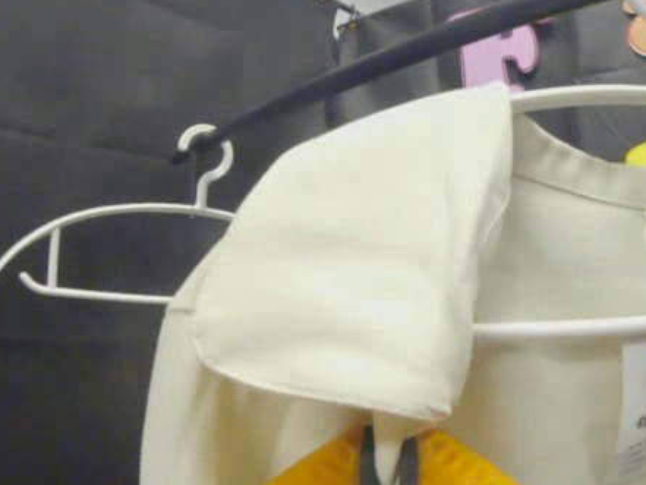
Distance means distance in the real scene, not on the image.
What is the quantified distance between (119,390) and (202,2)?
111.0cm

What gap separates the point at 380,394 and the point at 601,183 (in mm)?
143

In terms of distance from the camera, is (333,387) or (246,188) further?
(246,188)

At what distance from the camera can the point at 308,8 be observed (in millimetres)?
1370

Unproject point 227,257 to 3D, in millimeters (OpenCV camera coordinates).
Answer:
(-29, 5, 139)

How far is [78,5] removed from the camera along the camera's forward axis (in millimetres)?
862

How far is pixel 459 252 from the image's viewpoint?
12.1cm

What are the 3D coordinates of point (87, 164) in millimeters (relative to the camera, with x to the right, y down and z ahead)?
(-492, -166, 871)

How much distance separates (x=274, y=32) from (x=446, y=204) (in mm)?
1334

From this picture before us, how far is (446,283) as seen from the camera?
118mm

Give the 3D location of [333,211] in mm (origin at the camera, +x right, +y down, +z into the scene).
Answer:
(3, -10, 138)

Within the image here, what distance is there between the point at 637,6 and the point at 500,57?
3.289 ft

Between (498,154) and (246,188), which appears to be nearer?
(498,154)

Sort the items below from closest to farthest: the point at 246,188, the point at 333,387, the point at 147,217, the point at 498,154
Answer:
the point at 333,387
the point at 498,154
the point at 147,217
the point at 246,188

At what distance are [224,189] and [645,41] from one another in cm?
107.3

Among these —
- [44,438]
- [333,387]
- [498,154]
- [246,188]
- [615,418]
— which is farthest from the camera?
[246,188]

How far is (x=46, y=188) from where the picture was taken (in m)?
0.809

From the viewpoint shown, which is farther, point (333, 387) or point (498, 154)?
point (498, 154)

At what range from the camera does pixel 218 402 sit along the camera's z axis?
15.8 cm

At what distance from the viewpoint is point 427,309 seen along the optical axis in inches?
4.55

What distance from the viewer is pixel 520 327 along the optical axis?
0.528 ft

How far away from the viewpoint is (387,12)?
4.380 ft

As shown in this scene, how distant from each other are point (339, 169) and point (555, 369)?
12.0 cm
